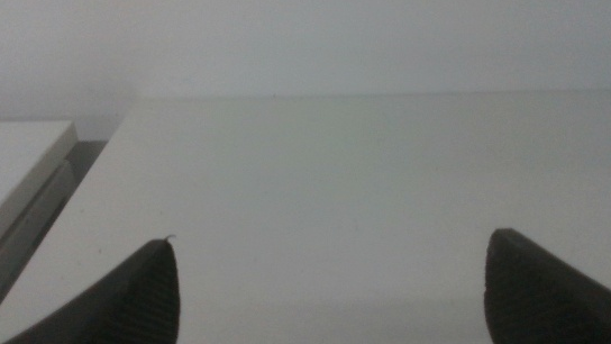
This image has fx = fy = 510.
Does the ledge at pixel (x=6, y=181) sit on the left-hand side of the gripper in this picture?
Yes
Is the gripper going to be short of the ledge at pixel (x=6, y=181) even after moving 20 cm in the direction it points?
Yes
